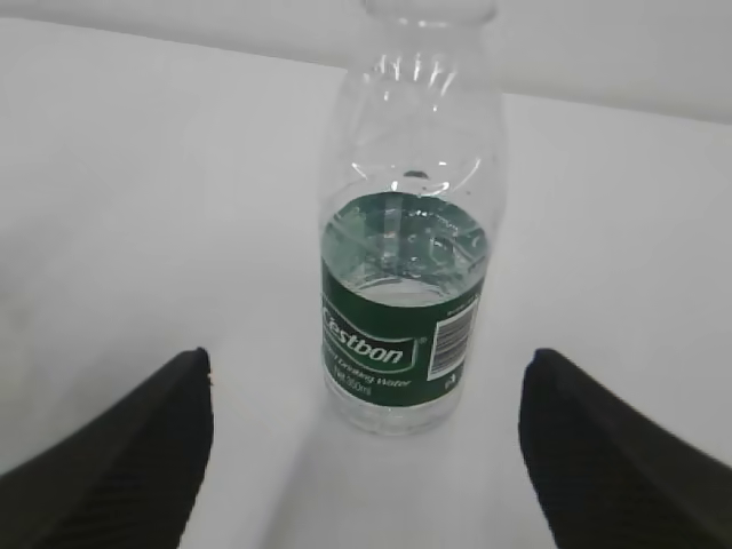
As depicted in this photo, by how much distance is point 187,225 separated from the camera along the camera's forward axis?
1.128ft

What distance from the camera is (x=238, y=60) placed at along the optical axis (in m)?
0.526

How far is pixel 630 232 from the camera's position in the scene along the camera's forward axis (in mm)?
342

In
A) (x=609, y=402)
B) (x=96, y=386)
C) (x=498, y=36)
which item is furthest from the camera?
(x=498, y=36)

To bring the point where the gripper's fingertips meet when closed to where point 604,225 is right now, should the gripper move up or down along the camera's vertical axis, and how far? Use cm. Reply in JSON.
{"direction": "up", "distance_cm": 4.3}

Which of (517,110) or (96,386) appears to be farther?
(517,110)

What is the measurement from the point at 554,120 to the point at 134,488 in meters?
0.430

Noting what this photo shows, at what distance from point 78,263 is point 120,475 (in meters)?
0.272

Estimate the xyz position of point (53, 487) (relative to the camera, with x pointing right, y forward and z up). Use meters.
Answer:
(-0.039, 0.071, -0.029)

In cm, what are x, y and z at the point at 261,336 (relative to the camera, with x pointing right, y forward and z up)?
(-5.3, 27.8, -4.1)

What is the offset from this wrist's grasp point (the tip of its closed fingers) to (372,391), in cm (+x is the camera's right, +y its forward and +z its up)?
(0.2, 8.1, -2.4)

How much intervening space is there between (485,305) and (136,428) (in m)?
0.231

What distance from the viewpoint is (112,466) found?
77 millimetres

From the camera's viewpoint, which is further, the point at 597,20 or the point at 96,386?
the point at 597,20

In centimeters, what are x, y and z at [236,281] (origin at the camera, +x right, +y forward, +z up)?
(-7.3, 30.8, -1.5)

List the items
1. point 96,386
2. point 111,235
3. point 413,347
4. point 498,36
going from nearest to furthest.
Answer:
point 413,347 → point 96,386 → point 111,235 → point 498,36

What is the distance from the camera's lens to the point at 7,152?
0.404m

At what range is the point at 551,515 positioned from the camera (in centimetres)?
10.5

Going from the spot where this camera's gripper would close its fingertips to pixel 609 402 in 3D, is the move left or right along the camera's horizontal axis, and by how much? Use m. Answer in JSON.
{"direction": "right", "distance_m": 0.041}

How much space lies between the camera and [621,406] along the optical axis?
0.303 feet

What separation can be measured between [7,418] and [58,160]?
215 mm

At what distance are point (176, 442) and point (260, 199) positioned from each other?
27.7 centimetres

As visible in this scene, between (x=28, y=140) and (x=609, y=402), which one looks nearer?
(x=609, y=402)

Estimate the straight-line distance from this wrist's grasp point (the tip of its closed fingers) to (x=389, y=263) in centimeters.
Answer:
5.6

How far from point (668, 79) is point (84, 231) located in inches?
16.99

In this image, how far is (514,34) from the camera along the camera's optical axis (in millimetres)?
448

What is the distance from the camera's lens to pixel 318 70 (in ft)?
1.679
